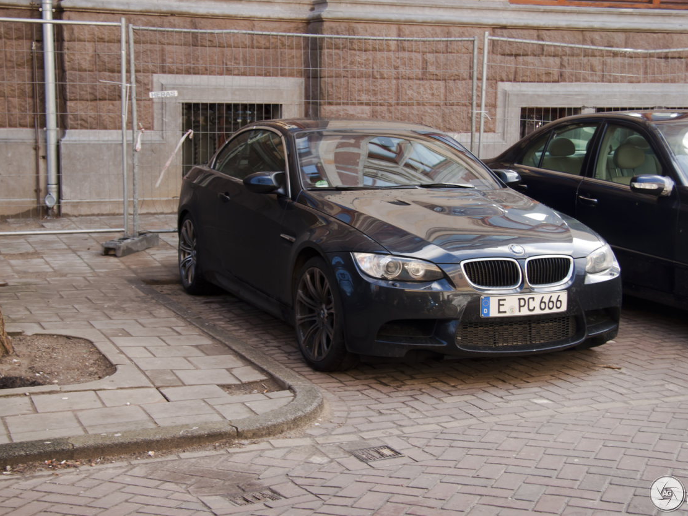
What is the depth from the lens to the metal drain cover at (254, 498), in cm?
356.8
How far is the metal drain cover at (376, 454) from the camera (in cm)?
409.0
